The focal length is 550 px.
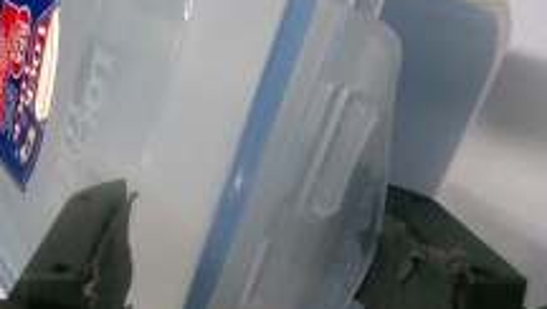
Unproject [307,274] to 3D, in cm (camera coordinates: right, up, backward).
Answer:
(0.5, -1.8, -8.5)

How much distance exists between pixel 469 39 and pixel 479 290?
0.043 meters

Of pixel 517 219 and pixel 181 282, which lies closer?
pixel 181 282

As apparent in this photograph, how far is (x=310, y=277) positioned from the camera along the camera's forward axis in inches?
3.36

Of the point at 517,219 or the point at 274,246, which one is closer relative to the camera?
the point at 274,246

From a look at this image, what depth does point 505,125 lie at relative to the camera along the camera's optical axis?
0.174 metres

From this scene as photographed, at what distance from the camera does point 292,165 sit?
7.4 centimetres

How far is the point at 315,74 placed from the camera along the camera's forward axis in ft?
0.232

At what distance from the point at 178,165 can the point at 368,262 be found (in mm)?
35

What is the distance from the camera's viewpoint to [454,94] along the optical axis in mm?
99

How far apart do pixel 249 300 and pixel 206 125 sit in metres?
0.027

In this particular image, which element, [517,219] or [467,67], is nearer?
[467,67]

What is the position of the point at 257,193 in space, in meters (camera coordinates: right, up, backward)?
(-0.002, -0.005, -0.074)

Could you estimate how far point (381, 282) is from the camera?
0.090 meters

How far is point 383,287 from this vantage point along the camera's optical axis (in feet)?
0.294

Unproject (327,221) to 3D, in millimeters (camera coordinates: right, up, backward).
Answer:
(8, -10, -82)

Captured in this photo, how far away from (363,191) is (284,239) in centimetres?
1.4

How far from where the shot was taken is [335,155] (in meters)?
0.077

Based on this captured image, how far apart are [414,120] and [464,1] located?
2.0cm

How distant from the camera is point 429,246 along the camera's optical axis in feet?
0.262

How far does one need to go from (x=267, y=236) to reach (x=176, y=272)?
0.056 ft

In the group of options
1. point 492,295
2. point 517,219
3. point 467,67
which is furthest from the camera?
point 517,219

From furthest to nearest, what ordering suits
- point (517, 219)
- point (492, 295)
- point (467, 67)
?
point (517, 219) → point (467, 67) → point (492, 295)
